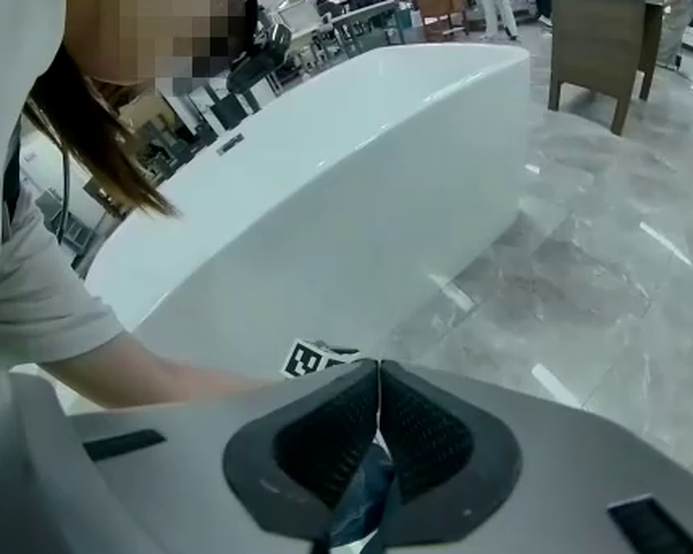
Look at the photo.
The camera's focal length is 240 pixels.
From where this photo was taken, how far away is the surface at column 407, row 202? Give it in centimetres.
43.7 cm

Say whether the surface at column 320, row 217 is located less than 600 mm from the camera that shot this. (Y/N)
Y

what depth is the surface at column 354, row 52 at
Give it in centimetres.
233.7 cm

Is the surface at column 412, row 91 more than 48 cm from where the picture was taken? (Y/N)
Y

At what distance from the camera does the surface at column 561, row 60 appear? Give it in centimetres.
65.8 cm

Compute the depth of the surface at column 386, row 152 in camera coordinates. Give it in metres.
0.345 m

